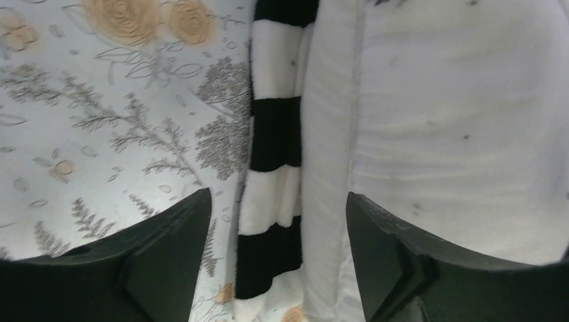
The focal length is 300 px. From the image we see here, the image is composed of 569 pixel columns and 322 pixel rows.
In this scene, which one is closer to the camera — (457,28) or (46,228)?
(457,28)

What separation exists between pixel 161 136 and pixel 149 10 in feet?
0.245

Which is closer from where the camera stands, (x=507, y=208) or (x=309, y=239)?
(x=507, y=208)

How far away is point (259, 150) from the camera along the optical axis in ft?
0.774

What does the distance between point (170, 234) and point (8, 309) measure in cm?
5.3

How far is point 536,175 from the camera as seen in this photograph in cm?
14.1

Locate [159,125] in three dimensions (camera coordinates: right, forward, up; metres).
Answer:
(-0.080, 0.193, 0.022)

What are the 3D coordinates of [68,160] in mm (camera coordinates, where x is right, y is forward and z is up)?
(-116, 161, 0)

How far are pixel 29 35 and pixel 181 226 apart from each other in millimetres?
121

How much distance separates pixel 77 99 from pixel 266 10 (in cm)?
13.9

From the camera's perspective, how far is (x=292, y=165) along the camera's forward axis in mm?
260

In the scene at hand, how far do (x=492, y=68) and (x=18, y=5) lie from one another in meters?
0.215

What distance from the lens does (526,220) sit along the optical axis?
148mm

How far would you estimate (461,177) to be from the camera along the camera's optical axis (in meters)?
0.147

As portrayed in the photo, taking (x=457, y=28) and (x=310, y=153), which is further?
(x=310, y=153)

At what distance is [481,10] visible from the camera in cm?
12.6

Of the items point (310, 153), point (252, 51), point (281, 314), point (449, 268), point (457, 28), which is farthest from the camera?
point (281, 314)

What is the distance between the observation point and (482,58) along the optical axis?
0.430 feet

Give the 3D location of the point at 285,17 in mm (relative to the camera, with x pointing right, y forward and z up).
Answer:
(0, 226, 107)

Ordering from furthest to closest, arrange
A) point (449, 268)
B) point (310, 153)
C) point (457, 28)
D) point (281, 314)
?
point (281, 314) → point (310, 153) → point (457, 28) → point (449, 268)

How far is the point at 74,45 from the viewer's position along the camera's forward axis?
155mm

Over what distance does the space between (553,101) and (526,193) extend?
4.3cm

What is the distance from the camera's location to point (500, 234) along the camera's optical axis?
0.150m
